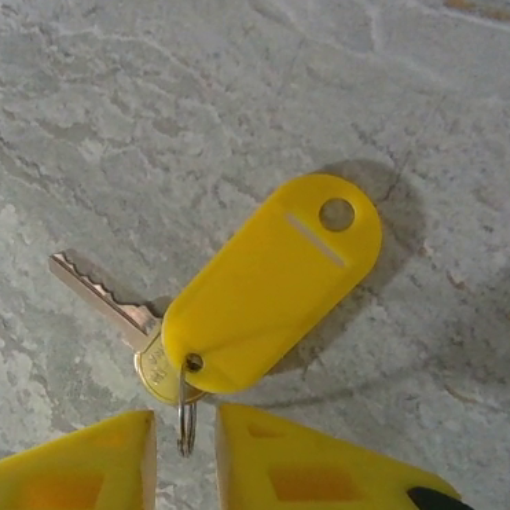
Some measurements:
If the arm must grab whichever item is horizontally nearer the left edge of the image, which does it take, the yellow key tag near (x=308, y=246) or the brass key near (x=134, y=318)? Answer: the brass key
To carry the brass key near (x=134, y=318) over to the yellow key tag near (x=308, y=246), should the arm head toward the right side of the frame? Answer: yes
